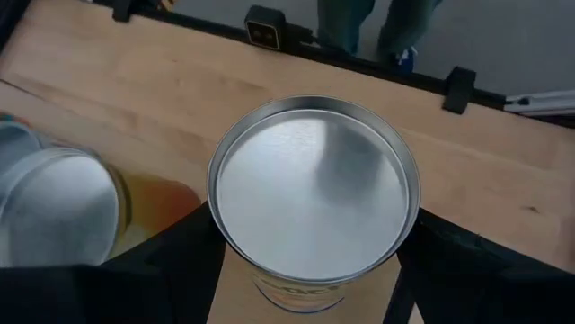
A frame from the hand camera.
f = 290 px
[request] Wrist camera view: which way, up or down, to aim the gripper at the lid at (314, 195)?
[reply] up
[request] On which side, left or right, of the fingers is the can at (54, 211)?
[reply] left
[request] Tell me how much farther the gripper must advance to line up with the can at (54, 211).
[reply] 25 mm
